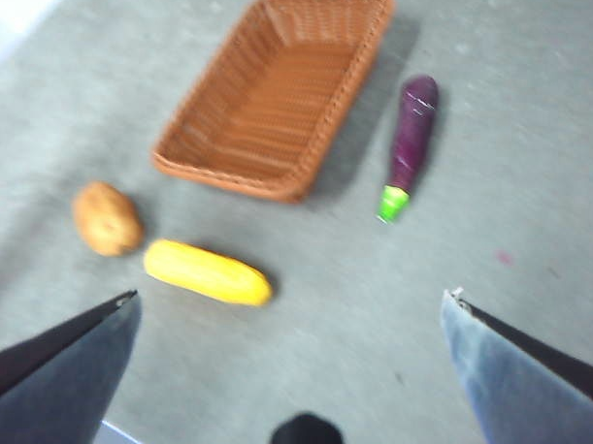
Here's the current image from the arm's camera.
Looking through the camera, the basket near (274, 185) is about 40 centimeters away.
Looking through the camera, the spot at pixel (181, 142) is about 49 centimeters away.
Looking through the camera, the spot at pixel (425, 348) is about 35 centimeters away.
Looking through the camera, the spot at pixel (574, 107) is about 42 centimeters away.
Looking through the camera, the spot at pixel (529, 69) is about 46 centimeters away.
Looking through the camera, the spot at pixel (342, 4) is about 51 centimeters away.
